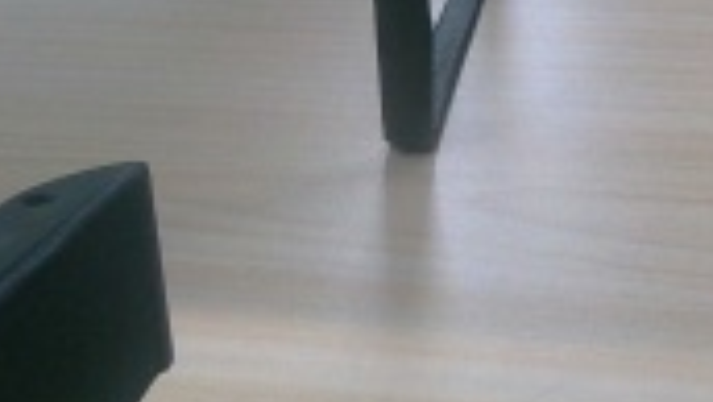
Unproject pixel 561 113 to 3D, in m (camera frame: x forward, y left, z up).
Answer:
(0.255, -0.059, 0.025)

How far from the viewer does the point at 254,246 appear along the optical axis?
21.4cm

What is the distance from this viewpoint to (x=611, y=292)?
0.620ft

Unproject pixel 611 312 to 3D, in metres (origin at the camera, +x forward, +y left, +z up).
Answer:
(0.183, -0.053, -0.023)

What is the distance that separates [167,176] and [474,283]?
9.1cm

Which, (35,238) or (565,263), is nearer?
(35,238)

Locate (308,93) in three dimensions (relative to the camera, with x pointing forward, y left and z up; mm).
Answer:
(278, 14, 33)

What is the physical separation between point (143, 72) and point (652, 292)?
0.587ft

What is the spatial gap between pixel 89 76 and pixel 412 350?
16.4cm

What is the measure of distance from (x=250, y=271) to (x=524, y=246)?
61mm

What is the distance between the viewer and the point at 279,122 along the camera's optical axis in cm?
26.4

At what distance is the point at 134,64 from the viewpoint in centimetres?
30.3

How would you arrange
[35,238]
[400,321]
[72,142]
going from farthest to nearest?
[72,142] → [400,321] → [35,238]

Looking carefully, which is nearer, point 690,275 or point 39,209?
point 39,209

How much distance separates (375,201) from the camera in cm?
22.6

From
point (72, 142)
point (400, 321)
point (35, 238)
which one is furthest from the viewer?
point (72, 142)

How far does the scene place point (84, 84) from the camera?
0.291m

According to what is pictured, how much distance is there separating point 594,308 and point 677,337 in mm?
18

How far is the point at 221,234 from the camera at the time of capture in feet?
0.719

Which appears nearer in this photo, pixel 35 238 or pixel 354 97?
pixel 35 238

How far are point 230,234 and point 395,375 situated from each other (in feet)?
0.203

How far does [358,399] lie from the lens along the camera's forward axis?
17.1 centimetres

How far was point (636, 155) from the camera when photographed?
23.3cm
